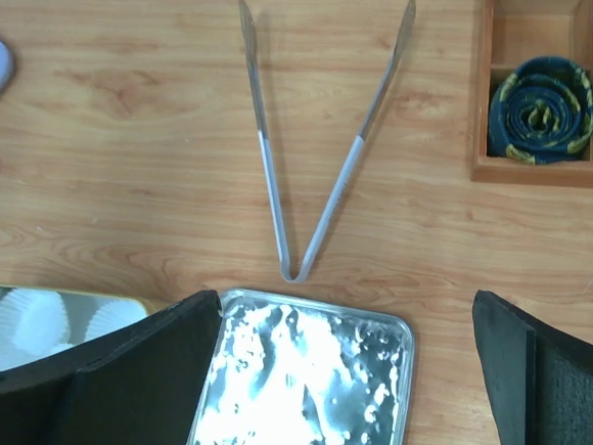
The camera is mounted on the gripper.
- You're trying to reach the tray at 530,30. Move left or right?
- Right for the tray at 530,30.
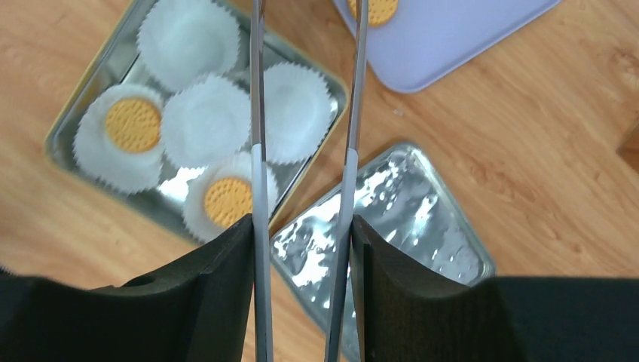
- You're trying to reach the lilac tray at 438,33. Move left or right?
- Right for the lilac tray at 438,33.
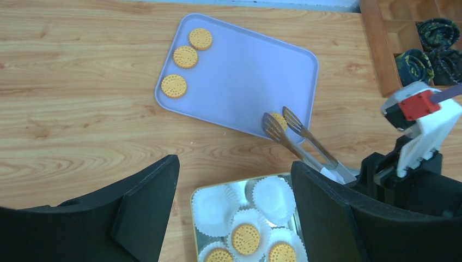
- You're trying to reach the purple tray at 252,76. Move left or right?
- Right for the purple tray at 252,76.
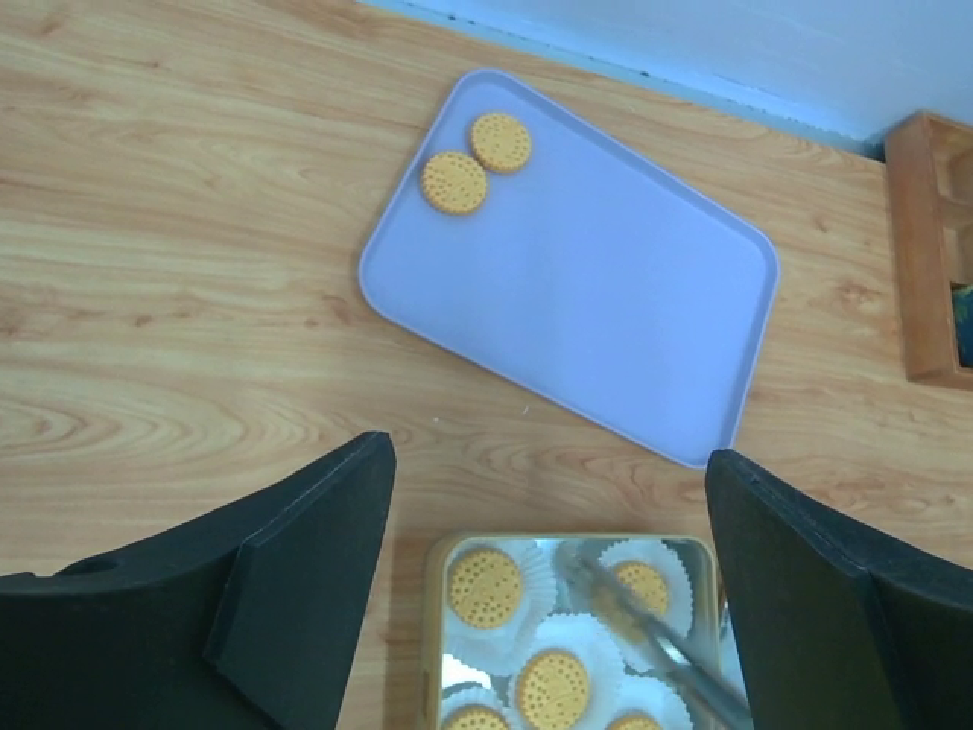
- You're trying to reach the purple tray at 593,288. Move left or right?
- Right for the purple tray at 593,288.
